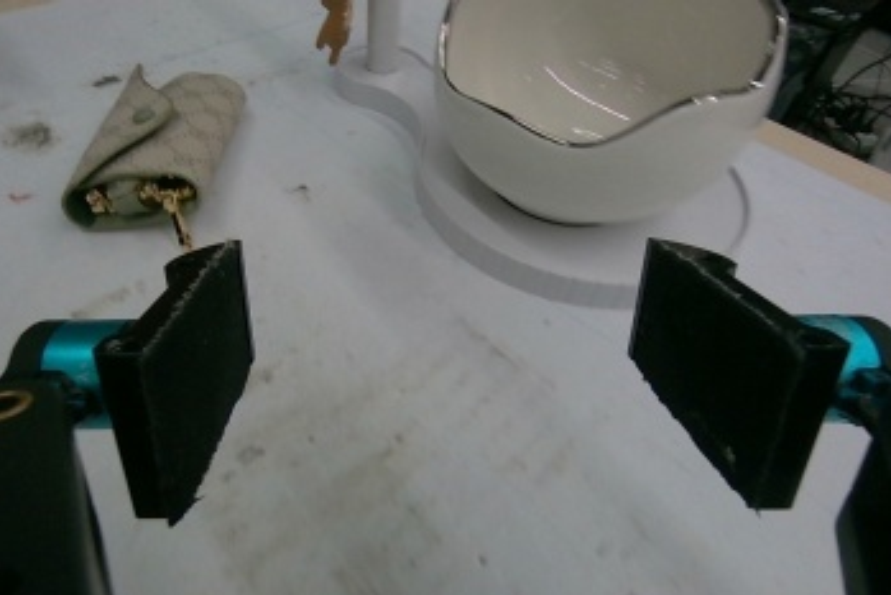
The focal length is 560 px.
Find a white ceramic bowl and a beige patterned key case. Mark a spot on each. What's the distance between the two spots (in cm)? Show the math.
White ceramic bowl: pixel (606, 95), depth ~ 27.1 cm
Beige patterned key case: pixel (167, 128), depth ~ 25.8 cm
Offset across the image ~ 21.1 cm
Depth offset = 27.1 - 25.8 = 1.3 cm
Distance = sqrt(offset across the image**2 + depth offset**2) = sqrt(21.1**2 + 1.3**2) = 21.1 cm
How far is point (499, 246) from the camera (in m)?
0.240
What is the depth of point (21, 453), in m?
0.060
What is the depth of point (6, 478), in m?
0.057
